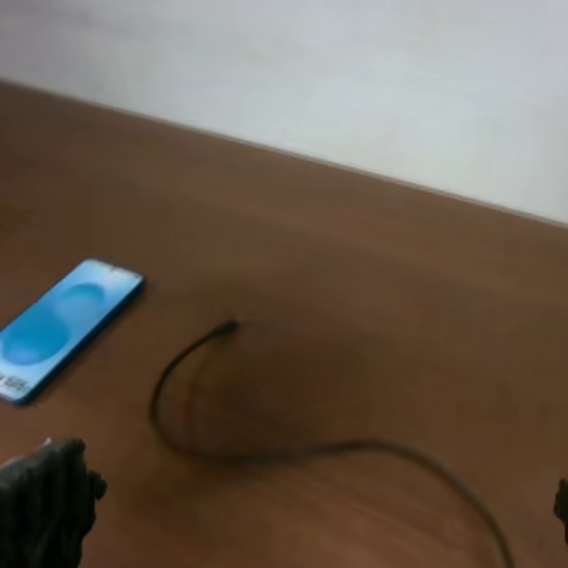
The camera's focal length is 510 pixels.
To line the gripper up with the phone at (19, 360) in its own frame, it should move 26.7cm left and 16.5cm down.
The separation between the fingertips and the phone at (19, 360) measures 42.5cm.
